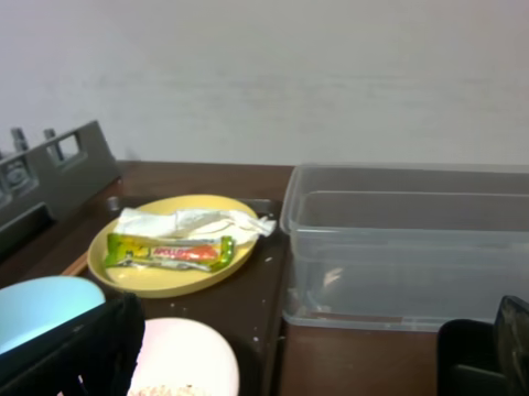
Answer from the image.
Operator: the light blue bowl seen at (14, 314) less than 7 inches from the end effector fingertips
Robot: nope
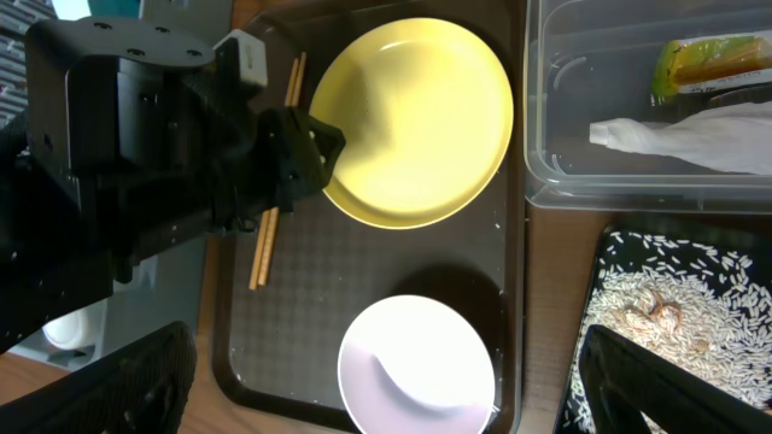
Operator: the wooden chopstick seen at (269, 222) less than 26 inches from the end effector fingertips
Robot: yep
